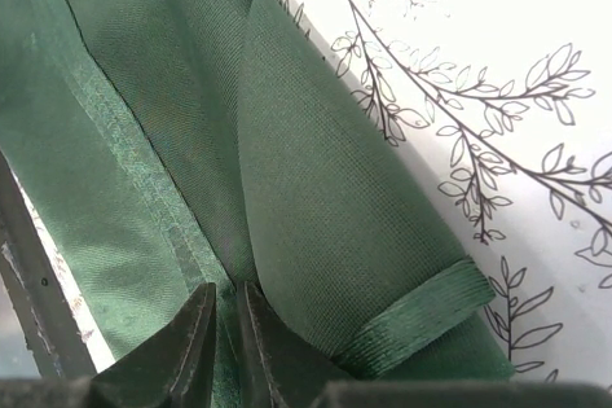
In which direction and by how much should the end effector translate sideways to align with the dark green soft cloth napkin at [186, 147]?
12 millimetres left
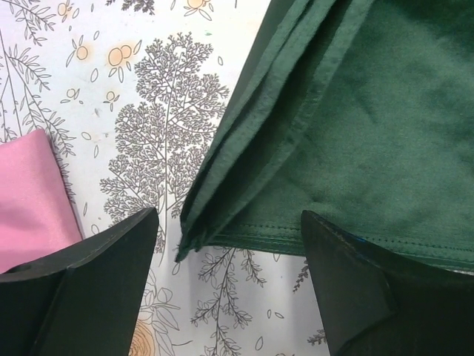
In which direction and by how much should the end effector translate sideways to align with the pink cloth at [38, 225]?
113 millimetres left
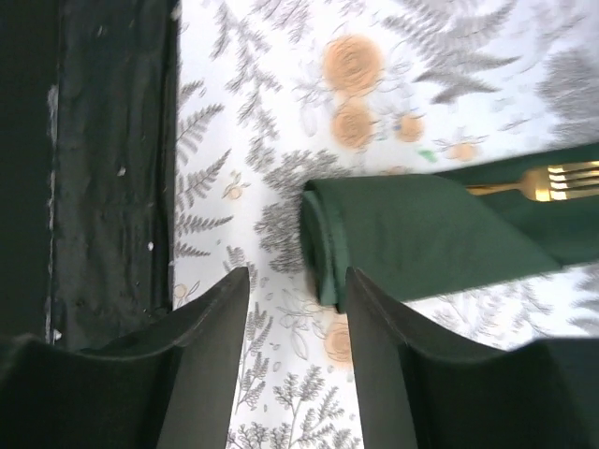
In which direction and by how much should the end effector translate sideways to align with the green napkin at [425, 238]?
78 millimetres right
